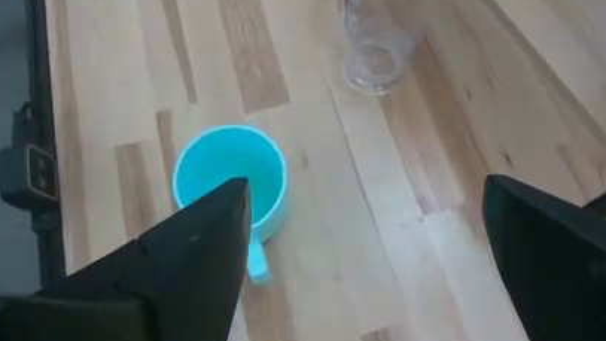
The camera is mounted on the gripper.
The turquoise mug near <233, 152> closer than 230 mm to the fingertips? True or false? False
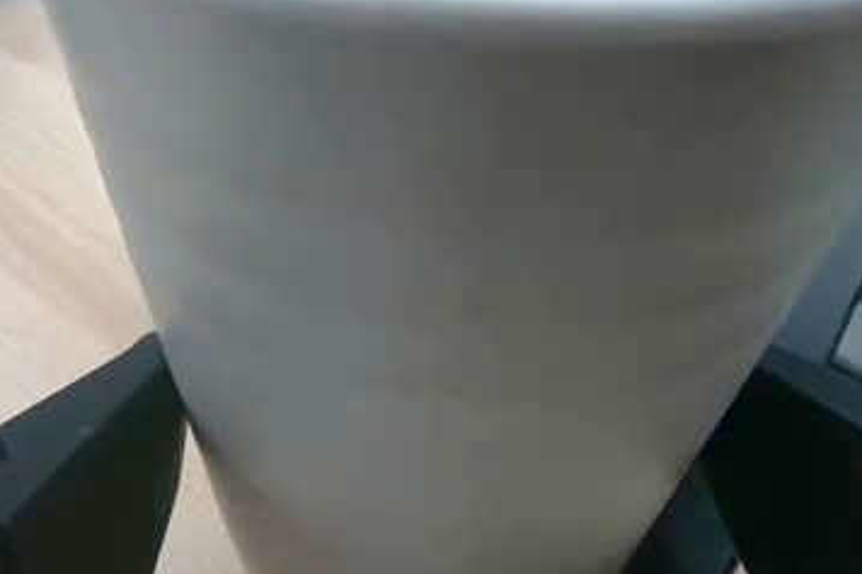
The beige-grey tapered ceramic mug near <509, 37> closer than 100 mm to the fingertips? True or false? True
